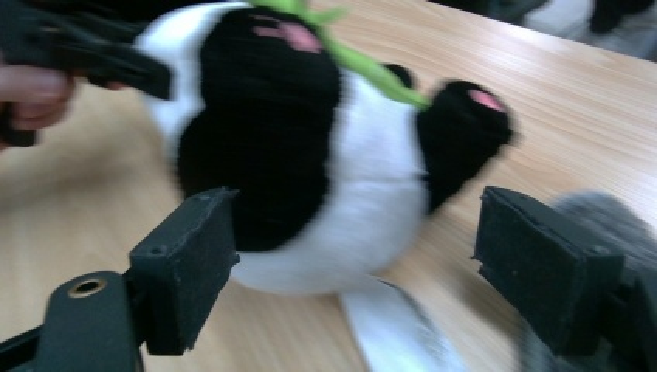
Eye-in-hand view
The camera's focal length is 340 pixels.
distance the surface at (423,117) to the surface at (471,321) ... 11.1 cm
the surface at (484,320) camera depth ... 17.8 cm
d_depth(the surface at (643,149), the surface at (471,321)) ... 6.1 cm
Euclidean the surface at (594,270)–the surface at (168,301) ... 8.0 cm
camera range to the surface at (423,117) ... 15.4 cm
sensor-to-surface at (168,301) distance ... 6.4 cm
